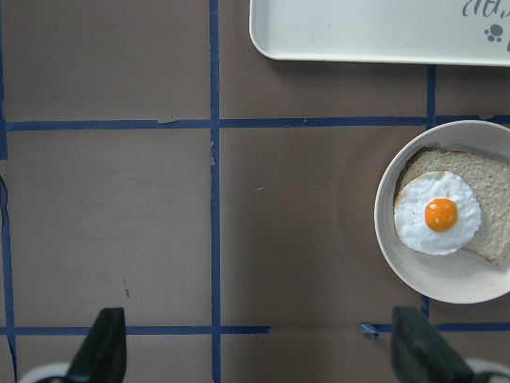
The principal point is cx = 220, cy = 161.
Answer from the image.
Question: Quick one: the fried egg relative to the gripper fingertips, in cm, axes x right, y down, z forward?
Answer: [21.8, -0.7, 30.6]

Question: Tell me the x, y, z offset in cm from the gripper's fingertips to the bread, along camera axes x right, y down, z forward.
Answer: [28.7, -3.6, 31.7]

